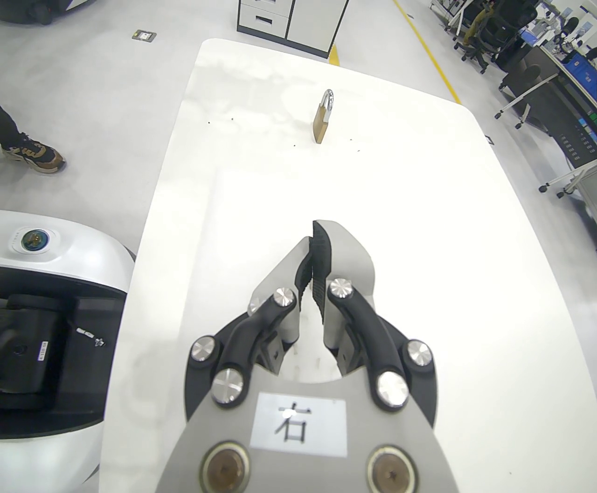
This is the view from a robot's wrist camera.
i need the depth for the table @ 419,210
0.320 metres
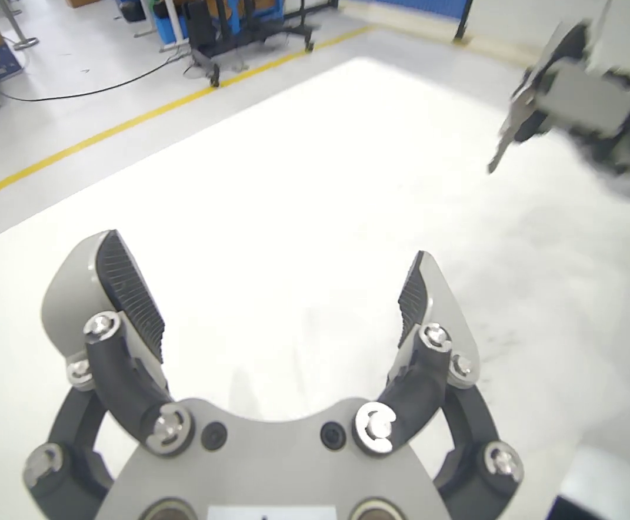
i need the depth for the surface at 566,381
0.273 metres
